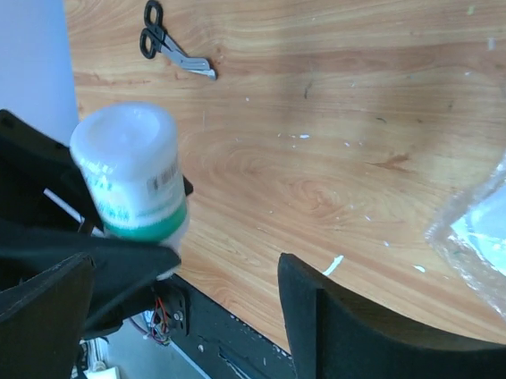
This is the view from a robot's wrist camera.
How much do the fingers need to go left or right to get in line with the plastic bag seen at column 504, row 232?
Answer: 7 inches to the right
